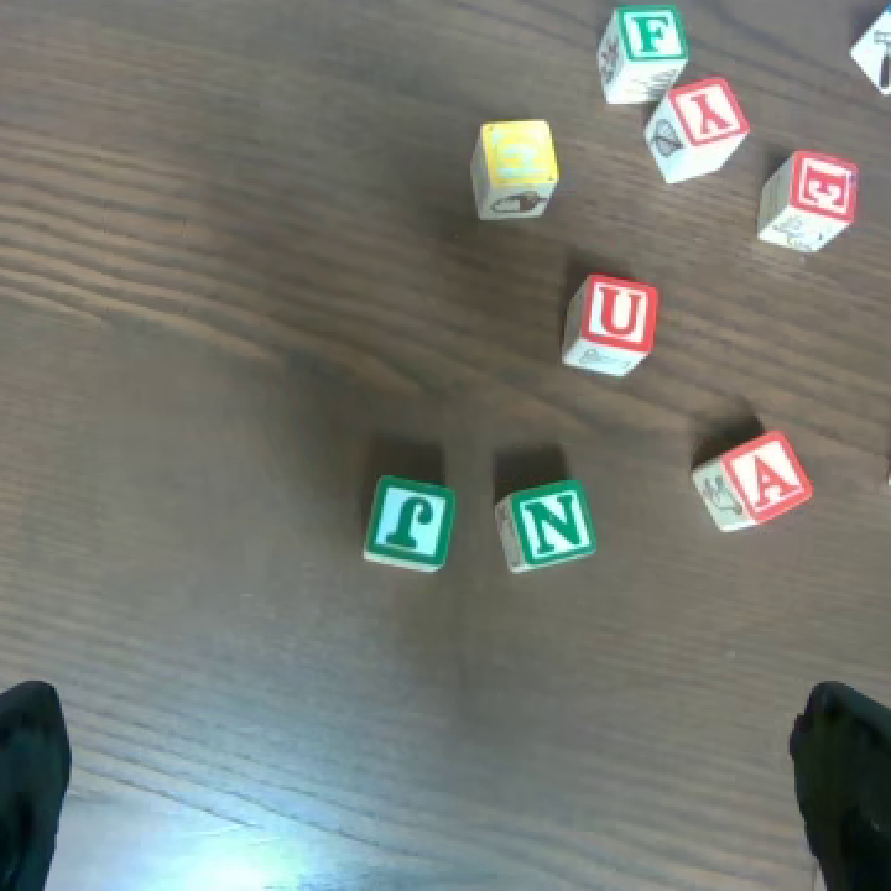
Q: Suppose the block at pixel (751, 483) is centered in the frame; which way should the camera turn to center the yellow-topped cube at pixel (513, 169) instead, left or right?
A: Left.
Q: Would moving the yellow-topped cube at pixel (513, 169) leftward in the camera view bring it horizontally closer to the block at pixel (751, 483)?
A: No.
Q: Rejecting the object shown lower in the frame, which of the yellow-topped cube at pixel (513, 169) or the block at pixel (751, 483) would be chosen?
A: The yellow-topped cube.
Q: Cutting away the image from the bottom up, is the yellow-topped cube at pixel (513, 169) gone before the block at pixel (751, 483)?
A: No.
